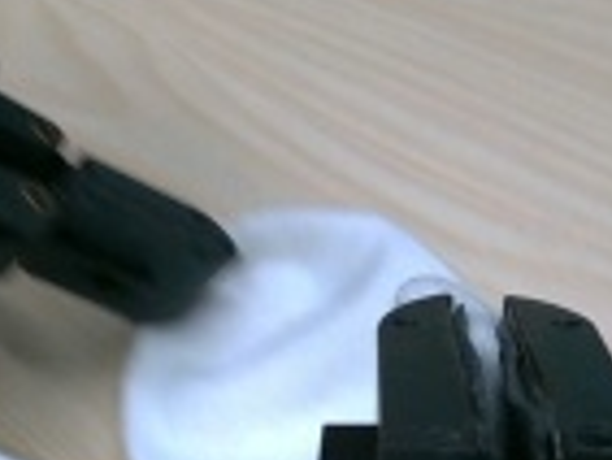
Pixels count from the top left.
pixel column 67, row 271 distance from viewpoint:
19.6 cm
sensor-to-pixel column 523, row 54 distance:
27.7 cm
proximity winner pixel column 197, row 75 vs pixel column 93, row 184:
pixel column 93, row 184
